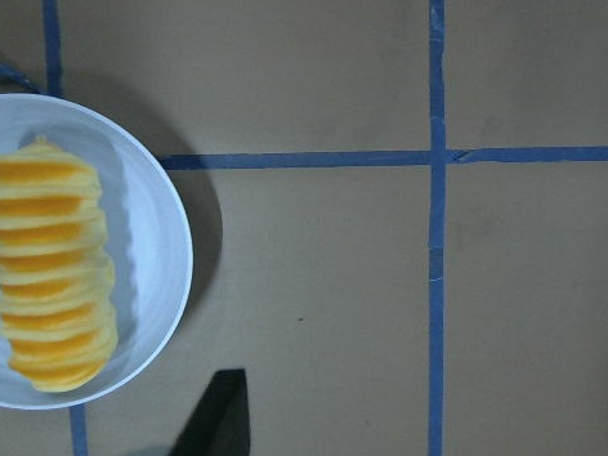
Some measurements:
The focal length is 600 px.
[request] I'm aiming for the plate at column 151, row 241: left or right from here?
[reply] Pretty sure it's left.
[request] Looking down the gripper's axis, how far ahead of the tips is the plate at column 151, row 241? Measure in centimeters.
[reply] 23.2 cm from the fingertips.
